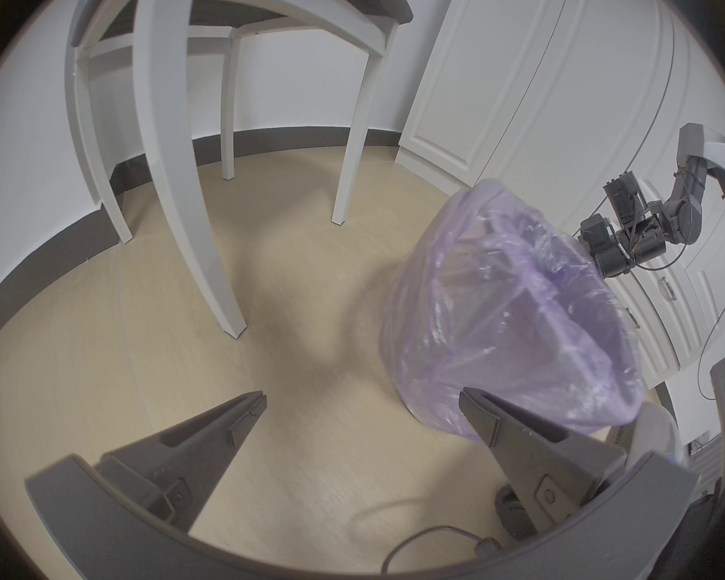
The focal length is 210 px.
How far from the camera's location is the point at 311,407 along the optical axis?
245 mm

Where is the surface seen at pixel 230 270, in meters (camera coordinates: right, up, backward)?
(-0.234, 0.034, -0.334)

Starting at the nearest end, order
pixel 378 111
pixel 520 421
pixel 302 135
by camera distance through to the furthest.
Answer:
pixel 520 421, pixel 302 135, pixel 378 111

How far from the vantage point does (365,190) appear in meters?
0.64

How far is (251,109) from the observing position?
20.18 inches

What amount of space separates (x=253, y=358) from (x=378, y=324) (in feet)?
0.66

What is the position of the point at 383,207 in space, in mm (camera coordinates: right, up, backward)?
(61, 244, -597)

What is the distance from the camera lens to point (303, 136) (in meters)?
0.72

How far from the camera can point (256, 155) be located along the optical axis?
639 mm

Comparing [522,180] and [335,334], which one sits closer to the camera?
[335,334]

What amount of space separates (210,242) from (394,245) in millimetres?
402

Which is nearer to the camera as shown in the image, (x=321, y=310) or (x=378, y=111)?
(x=321, y=310)

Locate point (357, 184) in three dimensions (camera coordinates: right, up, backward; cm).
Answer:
(-1.4, 34.9, -65.5)

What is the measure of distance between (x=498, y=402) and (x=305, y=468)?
0.790 ft

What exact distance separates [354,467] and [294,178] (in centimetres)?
70.0

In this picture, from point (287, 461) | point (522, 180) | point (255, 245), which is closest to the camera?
point (287, 461)

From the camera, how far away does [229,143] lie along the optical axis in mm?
430

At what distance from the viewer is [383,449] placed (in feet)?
0.76

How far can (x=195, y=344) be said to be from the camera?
9.63 inches

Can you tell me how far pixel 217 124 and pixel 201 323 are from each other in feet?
2.13

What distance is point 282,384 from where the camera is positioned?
0.829 ft

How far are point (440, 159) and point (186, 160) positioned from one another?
904 mm

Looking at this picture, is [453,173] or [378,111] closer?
[453,173]
